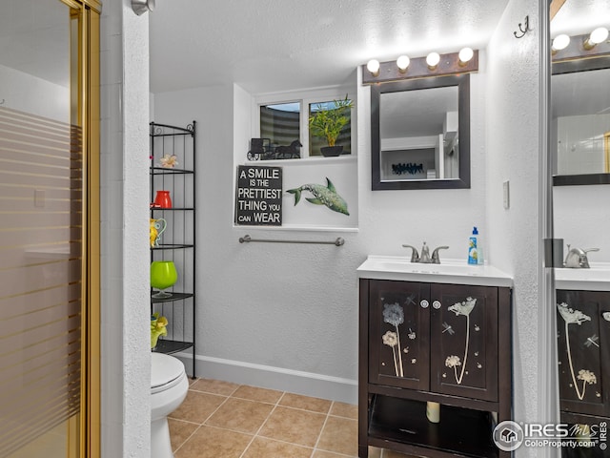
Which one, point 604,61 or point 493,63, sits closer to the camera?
point 604,61

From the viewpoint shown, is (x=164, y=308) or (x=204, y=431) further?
(x=164, y=308)

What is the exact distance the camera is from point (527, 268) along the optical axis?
142cm

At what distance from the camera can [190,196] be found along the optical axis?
2793 millimetres

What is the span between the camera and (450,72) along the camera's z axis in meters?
2.18

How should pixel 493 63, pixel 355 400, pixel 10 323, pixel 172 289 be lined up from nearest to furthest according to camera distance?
1. pixel 10 323
2. pixel 493 63
3. pixel 355 400
4. pixel 172 289

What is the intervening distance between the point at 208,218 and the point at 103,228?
165cm

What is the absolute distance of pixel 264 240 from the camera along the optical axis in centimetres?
258

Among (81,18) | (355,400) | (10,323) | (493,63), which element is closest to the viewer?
(10,323)

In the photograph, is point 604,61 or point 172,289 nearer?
point 604,61

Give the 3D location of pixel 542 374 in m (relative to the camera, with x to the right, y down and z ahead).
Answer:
(0.83, 0.51, 1.26)

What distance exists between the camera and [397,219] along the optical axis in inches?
91.4

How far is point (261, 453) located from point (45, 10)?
2007 millimetres

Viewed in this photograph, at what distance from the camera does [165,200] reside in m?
2.63

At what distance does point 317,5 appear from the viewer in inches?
67.6

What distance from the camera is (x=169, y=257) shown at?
9.32 feet

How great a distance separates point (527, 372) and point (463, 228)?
3.20 feet

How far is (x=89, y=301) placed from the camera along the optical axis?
1070 millimetres

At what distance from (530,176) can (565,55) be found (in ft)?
1.50

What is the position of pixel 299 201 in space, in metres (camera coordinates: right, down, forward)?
(-0.04, -0.20, 2.70)

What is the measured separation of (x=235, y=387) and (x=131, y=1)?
2.37 m

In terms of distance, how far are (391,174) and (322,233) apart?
23.6 inches

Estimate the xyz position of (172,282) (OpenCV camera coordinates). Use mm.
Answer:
(-965, 391, 2600)
